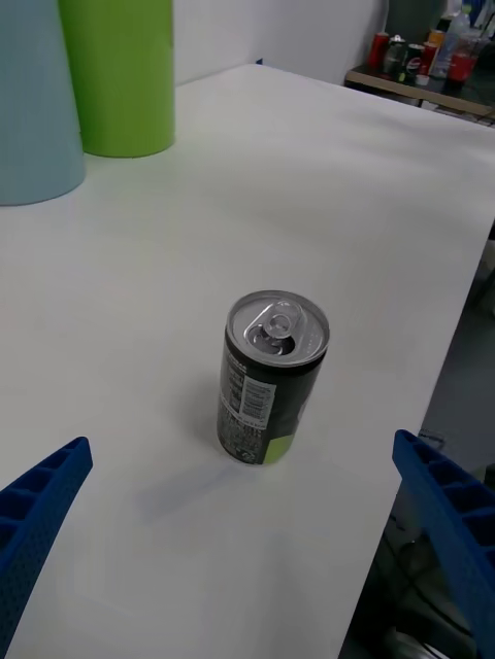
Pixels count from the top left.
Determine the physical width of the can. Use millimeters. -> 50 mm
